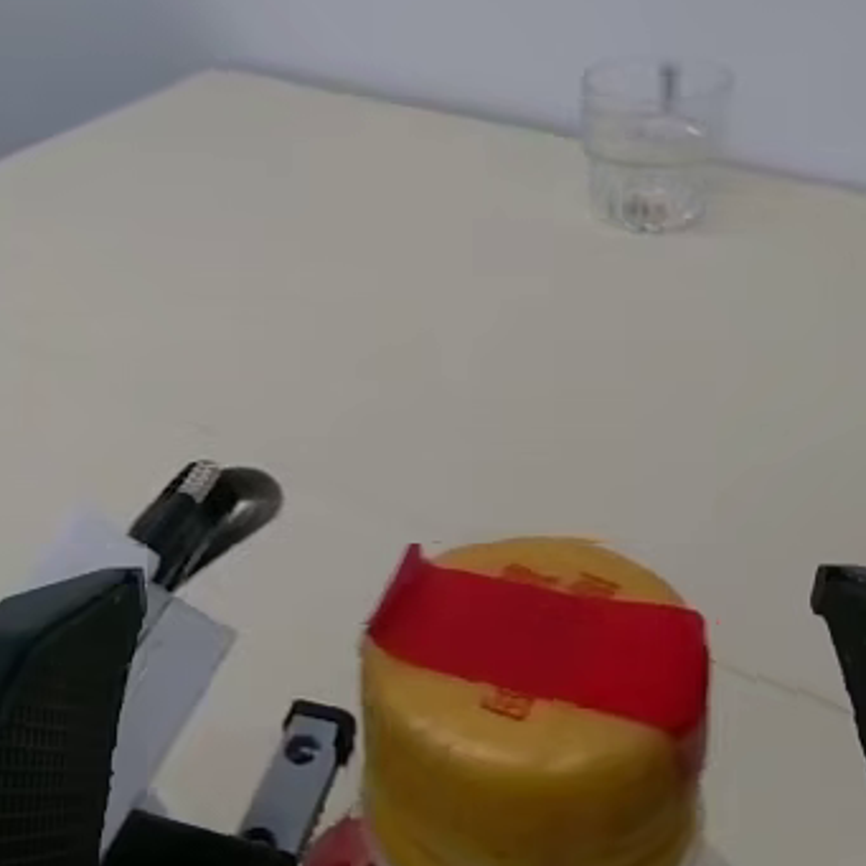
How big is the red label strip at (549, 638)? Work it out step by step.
True span: about 2.9 cm
Edges: (383, 598), (706, 677)
Apparent span = sqrt((706 - 383)^2 + (677 - 598)^2) = 333 px
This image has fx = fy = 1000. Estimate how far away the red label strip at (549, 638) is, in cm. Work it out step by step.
Depth = focal length * true span / apparent span = 1000 * 2.9 / 333 = 8.7 cm
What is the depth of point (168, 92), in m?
0.824
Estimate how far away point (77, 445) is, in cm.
46.1
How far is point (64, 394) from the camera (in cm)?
49.3
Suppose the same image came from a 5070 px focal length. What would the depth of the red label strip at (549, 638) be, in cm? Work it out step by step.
Depth = focal length * true span / apparent span = 5070 * 2.9 / 333 = 44.2 cm
